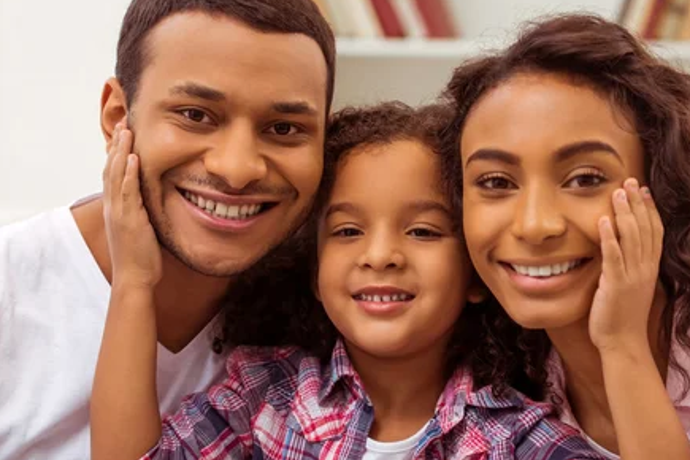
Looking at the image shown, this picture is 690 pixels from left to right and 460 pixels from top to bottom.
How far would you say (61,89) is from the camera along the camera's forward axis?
2809 mm

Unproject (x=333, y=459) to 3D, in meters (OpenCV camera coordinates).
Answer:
(-0.02, 0.31, 1.30)

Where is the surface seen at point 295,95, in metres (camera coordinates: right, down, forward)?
(-0.07, -0.18, 1.29)

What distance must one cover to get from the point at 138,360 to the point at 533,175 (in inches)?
22.1

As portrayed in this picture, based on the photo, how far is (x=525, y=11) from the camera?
8.79 feet

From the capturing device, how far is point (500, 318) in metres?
1.38

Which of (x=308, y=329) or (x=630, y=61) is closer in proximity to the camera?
(x=630, y=61)

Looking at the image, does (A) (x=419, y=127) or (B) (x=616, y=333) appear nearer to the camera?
(B) (x=616, y=333)

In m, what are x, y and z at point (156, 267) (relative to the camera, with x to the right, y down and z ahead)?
(-0.25, 0.05, 1.30)

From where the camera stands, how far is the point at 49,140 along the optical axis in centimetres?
283

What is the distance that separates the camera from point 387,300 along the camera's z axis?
4.26 ft

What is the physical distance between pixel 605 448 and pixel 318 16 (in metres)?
0.72

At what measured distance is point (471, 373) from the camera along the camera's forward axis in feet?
4.45

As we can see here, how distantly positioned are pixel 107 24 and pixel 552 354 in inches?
73.6

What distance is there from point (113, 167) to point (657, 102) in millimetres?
712

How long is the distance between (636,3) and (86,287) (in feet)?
5.74

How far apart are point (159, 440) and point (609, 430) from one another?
616mm

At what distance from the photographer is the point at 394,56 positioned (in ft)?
8.41

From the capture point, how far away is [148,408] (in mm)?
1253

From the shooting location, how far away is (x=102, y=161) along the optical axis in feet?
9.27
